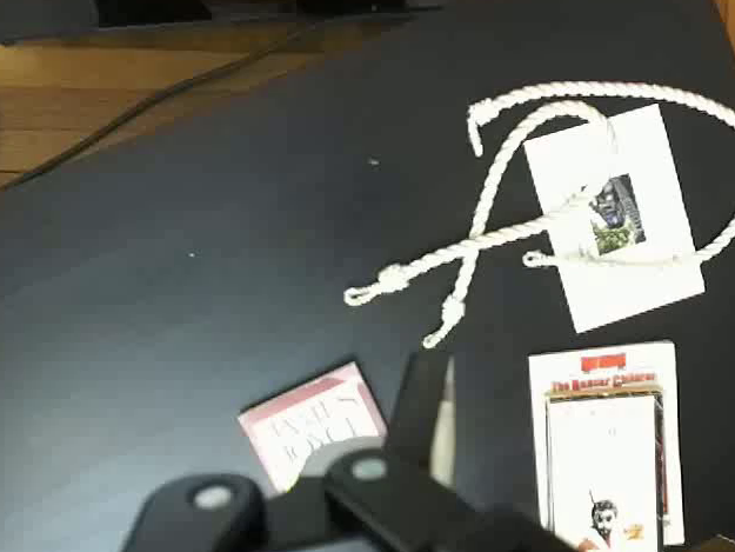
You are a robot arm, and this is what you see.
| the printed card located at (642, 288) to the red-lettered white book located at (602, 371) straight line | 85 mm |
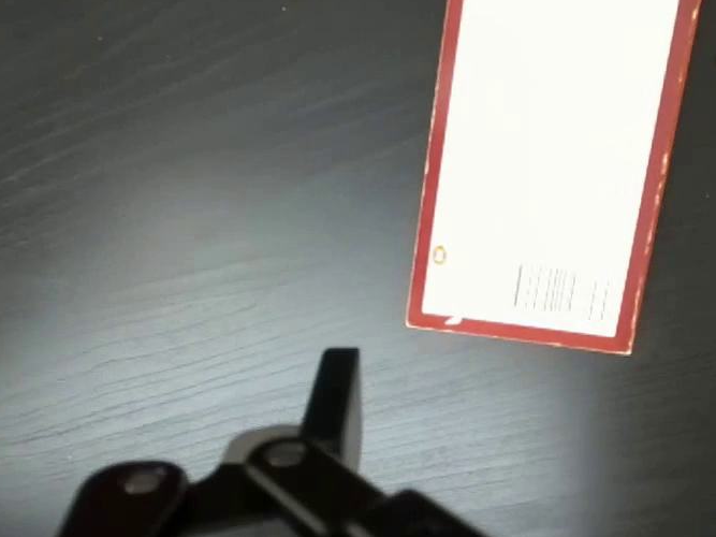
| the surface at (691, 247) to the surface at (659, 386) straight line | 69 mm |
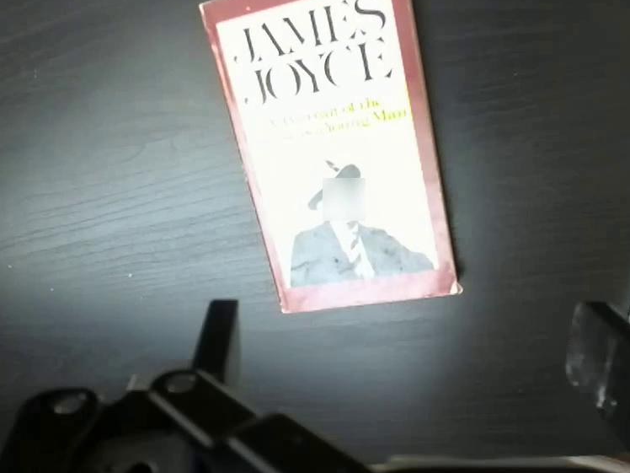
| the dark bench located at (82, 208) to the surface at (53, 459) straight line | 332 mm |
